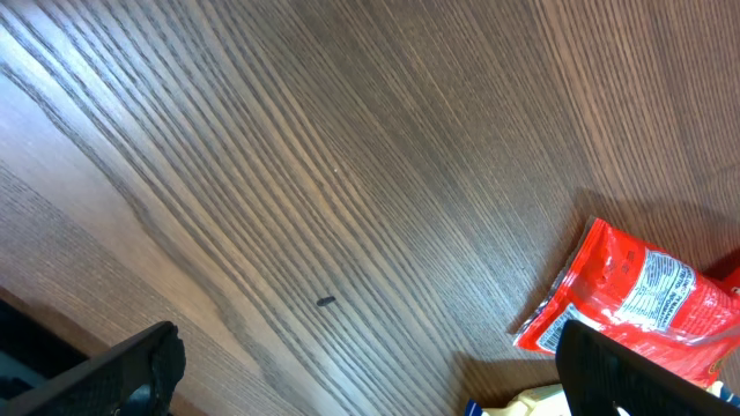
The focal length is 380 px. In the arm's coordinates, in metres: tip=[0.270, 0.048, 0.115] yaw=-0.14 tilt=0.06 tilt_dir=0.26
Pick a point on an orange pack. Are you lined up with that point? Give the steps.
Orange pack: at (626, 289)
Going straight down, the gripper lands at: (357, 172)
Offset right in the image ≈ 0.171 m
Offset up in the image ≈ -0.075 m
Image right, in the arm's axes = (cos(yaw), sin(yaw)) = (cos(-0.14), sin(-0.14)) = (0.990, -0.140)
Image up, in the arm's axes = (-sin(yaw), cos(yaw)) = (0.140, 0.990)
Move = offset right × image right + offset up × image up = 0.171 × (0.990, -0.140) + (-0.075) × (0.140, 0.990) = (0.159, -0.098) m
Target = tip + move = (0.270, 0.048) + (0.159, -0.098) = (0.429, -0.050) m
Length of the move = √(0.159² + (-0.098)²) = 0.187 m
Lined up (within 0.02 m)? 0.187 ≥ 0.02, so no
